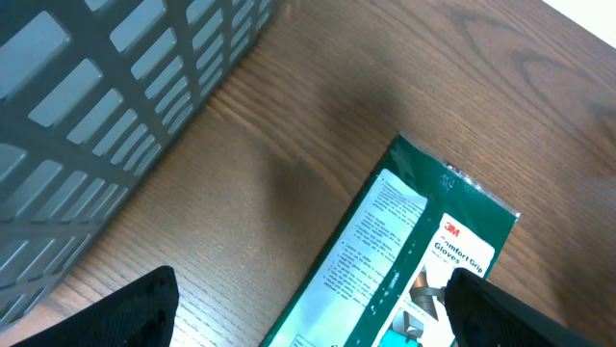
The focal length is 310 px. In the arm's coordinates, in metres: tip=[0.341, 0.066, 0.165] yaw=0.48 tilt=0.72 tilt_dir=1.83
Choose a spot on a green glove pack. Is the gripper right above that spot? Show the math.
Green glove pack: pixel (426, 226)
Going straight down, the gripper lands at: (268, 264)
Offset right in the image ≈ 0.138 m
Offset up in the image ≈ 0.034 m
Image right, in the arm's axes = (cos(yaw), sin(yaw)) = (cos(0.48), sin(0.48)) = (0.887, 0.462)
Image up, in the arm's axes = (-sin(yaw), cos(yaw)) = (-0.462, 0.887)
Move = offset right × image right + offset up × image up = 0.138 × (0.887, 0.462) + 0.034 × (-0.462, 0.887) = (0.107, 0.094) m
New position = tip + move = (0.341, 0.066) + (0.107, 0.094) = (0.448, 0.160) m
Distance to move = √(0.107² + 0.094²) = 0.142 m
Lined up (within 0.02 m)? 0.142 ≥ 0.02, so no
